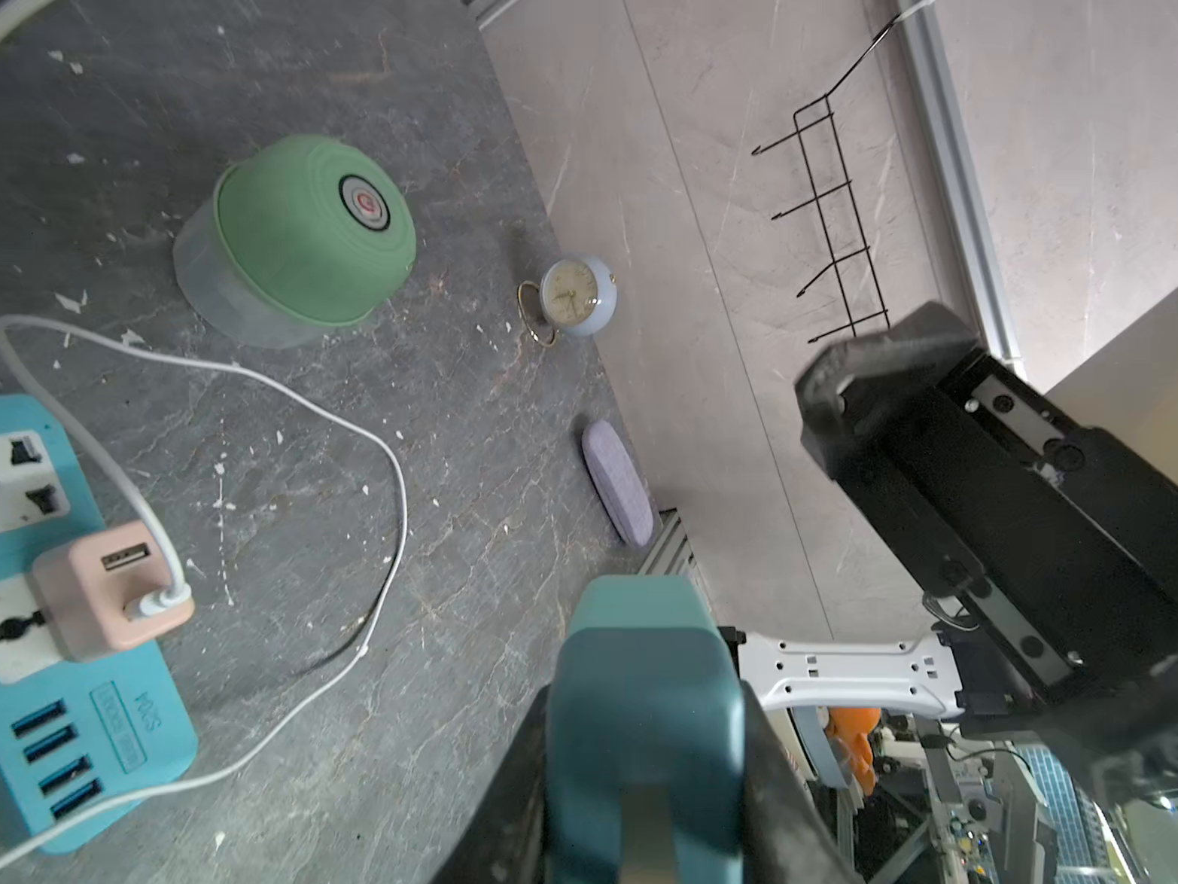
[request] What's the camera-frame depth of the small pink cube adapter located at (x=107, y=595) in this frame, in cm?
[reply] ~17.3 cm.
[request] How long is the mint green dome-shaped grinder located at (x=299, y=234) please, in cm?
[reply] ~12.7 cm.
